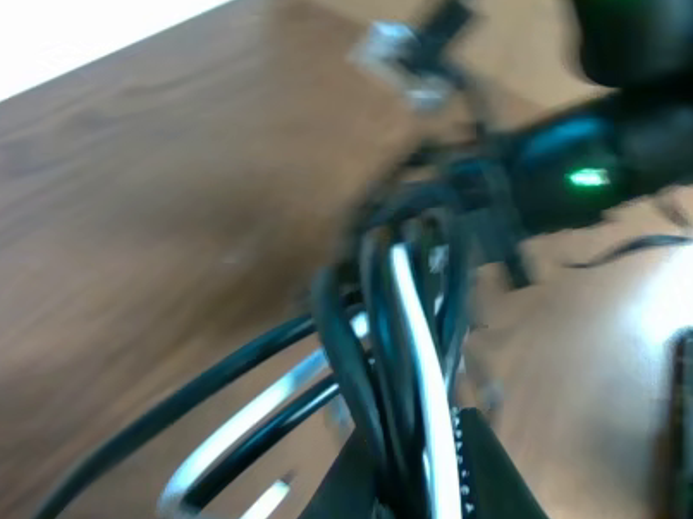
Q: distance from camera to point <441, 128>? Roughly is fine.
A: Approximately 74 cm.
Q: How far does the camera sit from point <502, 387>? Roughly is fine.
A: The camera is 48 cm from point <502, 387>.
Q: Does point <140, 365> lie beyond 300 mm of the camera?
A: Yes
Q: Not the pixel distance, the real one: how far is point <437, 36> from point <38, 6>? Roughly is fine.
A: My estimate is 53 cm.
